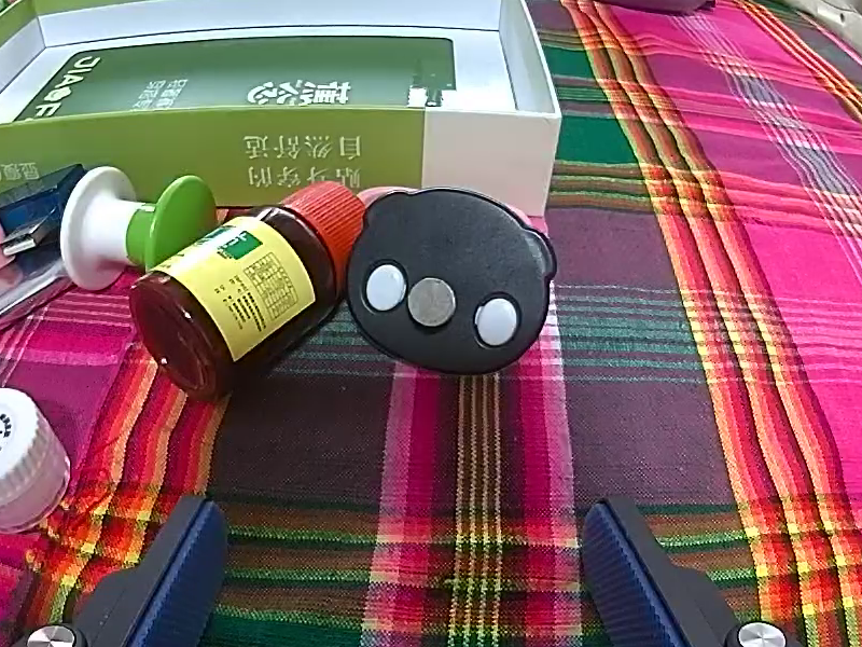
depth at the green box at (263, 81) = 10in
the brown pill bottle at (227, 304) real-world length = 2in
